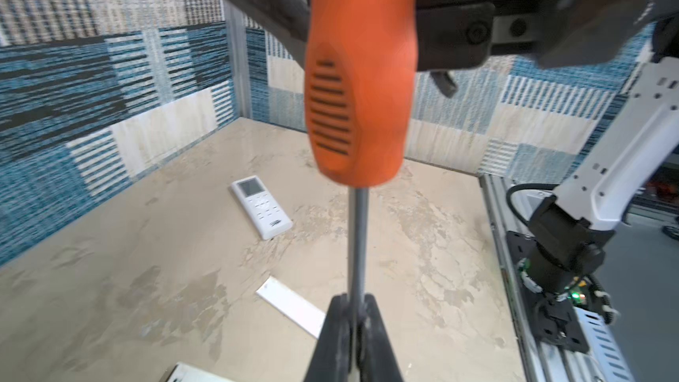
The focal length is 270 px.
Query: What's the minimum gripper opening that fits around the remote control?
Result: Looks like 0.052 m.
